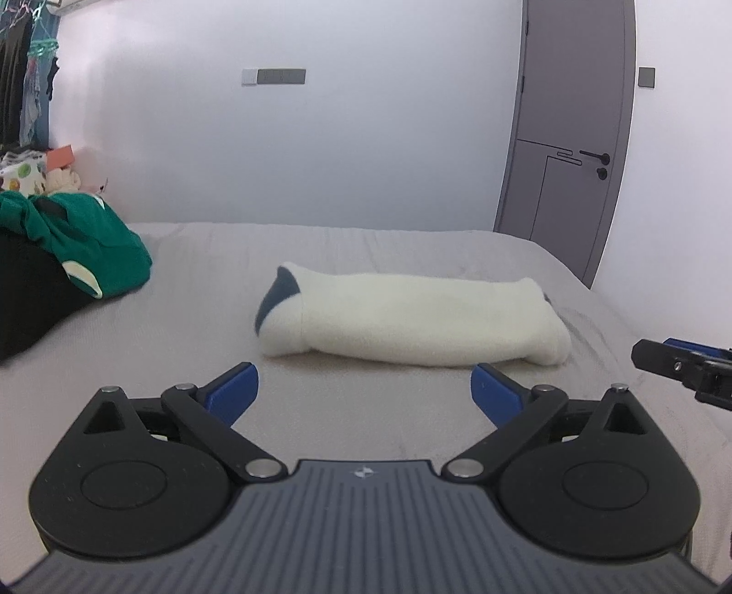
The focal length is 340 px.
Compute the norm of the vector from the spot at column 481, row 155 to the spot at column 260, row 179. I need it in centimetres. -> 115.7 cm
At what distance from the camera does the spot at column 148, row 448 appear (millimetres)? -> 61 mm
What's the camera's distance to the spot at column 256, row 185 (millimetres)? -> 1585 mm
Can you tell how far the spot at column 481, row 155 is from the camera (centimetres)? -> 169.4 cm
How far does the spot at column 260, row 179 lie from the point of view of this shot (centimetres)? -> 157.5 cm
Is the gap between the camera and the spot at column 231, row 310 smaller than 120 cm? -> Yes
